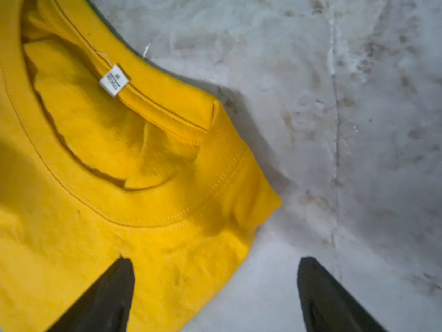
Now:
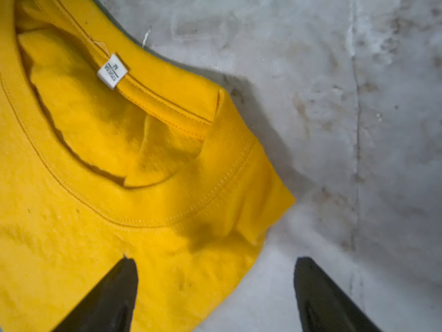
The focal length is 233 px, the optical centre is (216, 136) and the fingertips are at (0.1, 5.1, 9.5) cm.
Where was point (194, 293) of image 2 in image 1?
[189, 288]
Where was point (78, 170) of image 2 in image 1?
[80, 173]
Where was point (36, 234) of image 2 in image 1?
[37, 233]
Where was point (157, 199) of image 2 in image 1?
[155, 201]
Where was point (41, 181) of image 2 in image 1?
[42, 183]
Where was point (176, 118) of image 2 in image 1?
[174, 125]
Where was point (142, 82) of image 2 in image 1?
[142, 92]
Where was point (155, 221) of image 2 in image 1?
[153, 221]
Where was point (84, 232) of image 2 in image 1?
[84, 232]
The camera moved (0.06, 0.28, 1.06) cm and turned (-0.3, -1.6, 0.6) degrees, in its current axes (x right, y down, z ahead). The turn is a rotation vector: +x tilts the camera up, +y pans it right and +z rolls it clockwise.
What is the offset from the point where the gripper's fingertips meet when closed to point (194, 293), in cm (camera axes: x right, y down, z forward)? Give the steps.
Same point in image 1: (189, 288)
Lens distortion: small
Without the rotation = (189, 288) rotated by (0.3, 1.6, -0.6) degrees = (197, 286)
Disparity in y = 286 - 293 = -7 px, too small to triangulate
Depth ≈ 12.7 cm
Right of the camera ≈ -1.2 cm
Down from the camera ≈ 8.0 cm
From the fingertips = (right, down, depth) - fingertips = (-1.2, 8.0, 12.7) - (0.1, 5.1, 9.5) = (-1.3, 2.9, 3.2) cm
If I closed now, would that point be between the fingertips? no
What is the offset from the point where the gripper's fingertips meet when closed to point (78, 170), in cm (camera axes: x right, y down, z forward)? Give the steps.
Same point in image 1: (80, 173)
Lens distortion: small
Without the rotation = (80, 173) rotated by (0.3, 1.6, -0.6) degrees = (89, 173)
Disparity in x = 89 - 78 = 11 px
Pixels from centre = 89 - 216 = -127 px
Depth = (focal length * move right - pixels from centre * move ahead) / disparity = (233 * 0.06 - (-127) * 1.06) / 11 = (13.98 - (-134.62)) / 11 = 148.6 / 11 = 13.5 cm
Right of the camera ≈ -8.0 cm
Down from the camera ≈ 1.8 cm
From the fingertips = (right, down, depth) - fingertips = (-8.0, 1.8, 13.5) - (0.1, 5.1, 9.5) = (-8.1, -3.3, 4.0) cm
If I closed now, would that point be between the fingertips? no
